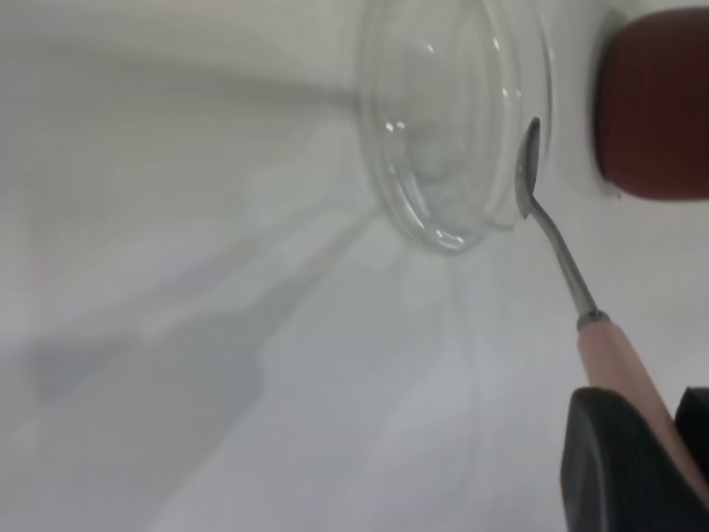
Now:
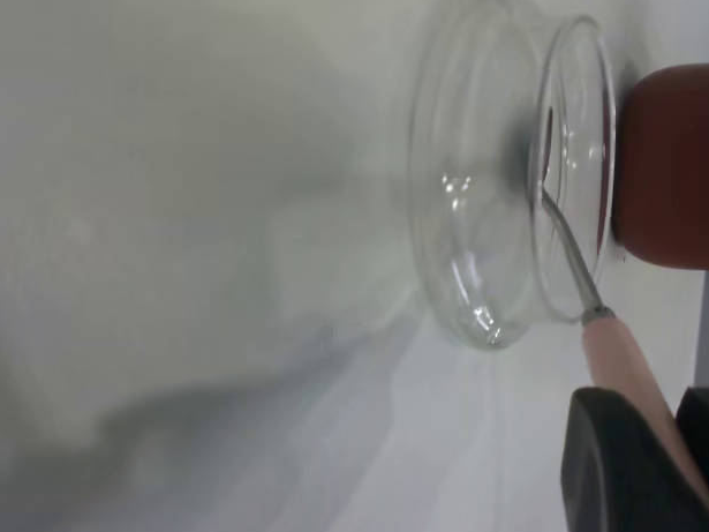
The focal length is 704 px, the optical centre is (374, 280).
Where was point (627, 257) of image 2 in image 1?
[620, 194]
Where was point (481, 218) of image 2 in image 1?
[432, 144]
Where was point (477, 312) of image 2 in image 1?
[433, 223]
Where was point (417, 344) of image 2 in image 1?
[370, 241]
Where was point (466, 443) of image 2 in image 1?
[427, 331]
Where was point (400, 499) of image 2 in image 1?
[359, 362]
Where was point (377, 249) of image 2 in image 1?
[325, 162]
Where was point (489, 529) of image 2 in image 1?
[458, 408]
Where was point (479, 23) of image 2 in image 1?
out of view
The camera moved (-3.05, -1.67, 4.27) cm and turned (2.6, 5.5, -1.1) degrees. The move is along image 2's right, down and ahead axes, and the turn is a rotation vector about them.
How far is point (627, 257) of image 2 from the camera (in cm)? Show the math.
In image 1: (620, 194)
Lens distortion: small
Without the rotation = (620, 194) rotated by (-2.6, -5.5, 1.1) degrees = (547, 232)
Parallax in x = 547 - 627 = -80 px
Pixels from centre = 547 - 374 = 173 px
Depth = (focal length * move right - pixels from centre * move ahead) / parallax = (704 * (-3.05) - 173 * 4.27) / (-80) = (-2147.2 - 738.71) / (-80) = -2885.91 / (-80) = 36.1 cm
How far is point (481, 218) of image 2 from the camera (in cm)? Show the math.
In image 1: (432, 144)
Lens distortion: small
Without the rotation = (432, 144) rotated by (-2.6, -5.5, 1.1) degrees = (366, 178)
Parallax in x = 366 - 481 = -115 px
Pixels from centre = 366 - 374 = -8 px
Depth = (focal length * move right - pixels from centre * move ahead) / parallax = (704 * (-3.05) - (-8) * 4.27) / (-115) = (-2147.2 - (-34.16)) / (-115) = -2113.04 / (-115) = 18.4 cm
